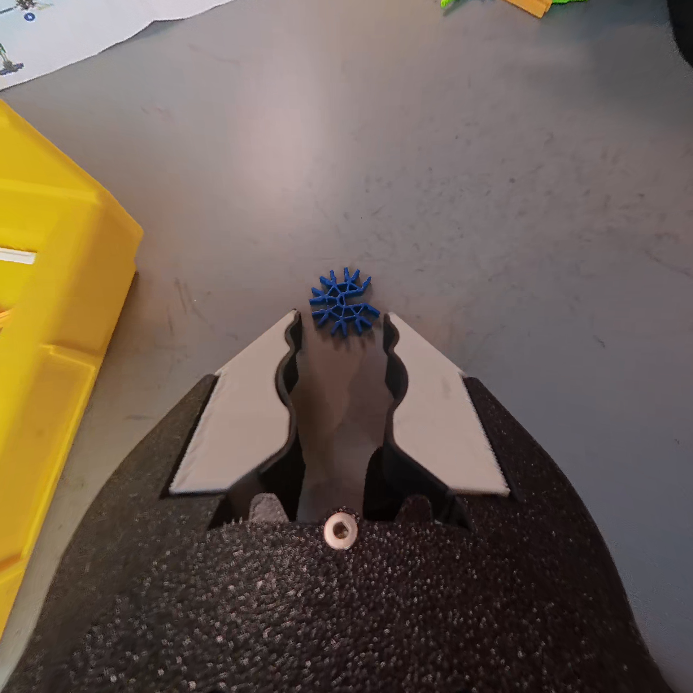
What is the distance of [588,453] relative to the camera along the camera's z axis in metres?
0.140

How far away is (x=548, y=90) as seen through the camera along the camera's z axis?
0.194 m

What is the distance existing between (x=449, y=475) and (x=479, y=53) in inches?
10.93

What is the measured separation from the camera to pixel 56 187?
109mm

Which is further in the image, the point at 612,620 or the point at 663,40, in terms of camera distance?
the point at 663,40

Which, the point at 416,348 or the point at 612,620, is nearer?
the point at 612,620

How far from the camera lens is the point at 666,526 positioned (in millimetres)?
133

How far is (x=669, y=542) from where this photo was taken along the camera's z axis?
131 mm

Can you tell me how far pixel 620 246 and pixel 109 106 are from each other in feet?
1.068

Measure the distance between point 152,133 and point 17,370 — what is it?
16.7 cm

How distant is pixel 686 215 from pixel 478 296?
0.456 ft

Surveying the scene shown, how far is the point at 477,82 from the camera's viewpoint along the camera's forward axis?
196 mm

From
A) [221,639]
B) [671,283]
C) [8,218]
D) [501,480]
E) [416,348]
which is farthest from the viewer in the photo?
[671,283]

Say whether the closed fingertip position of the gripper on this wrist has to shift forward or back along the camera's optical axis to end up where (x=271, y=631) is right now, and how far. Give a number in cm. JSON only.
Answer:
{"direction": "back", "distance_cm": 11.2}

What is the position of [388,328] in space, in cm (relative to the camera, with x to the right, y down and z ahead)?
(1.9, -0.8, 12.9)

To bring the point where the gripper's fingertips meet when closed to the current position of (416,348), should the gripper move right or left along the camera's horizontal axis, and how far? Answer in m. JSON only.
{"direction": "right", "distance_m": 0.026}

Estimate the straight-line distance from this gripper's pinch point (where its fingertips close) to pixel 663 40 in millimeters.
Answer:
306

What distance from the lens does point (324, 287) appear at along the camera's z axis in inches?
6.24

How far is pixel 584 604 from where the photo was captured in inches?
1.84

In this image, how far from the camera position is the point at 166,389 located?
145 mm

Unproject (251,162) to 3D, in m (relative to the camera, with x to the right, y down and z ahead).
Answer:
(-0.059, -0.113, 0.178)

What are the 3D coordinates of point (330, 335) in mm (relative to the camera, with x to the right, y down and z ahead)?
(-8, -6, 153)

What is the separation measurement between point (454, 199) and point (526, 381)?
11.2cm

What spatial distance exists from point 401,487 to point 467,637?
34 mm

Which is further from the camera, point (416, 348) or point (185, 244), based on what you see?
point (185, 244)

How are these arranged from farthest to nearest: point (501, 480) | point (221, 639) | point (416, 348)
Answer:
point (416, 348)
point (501, 480)
point (221, 639)

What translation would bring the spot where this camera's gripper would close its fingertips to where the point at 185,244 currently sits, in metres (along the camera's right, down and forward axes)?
(-0.091, -0.044, 0.012)
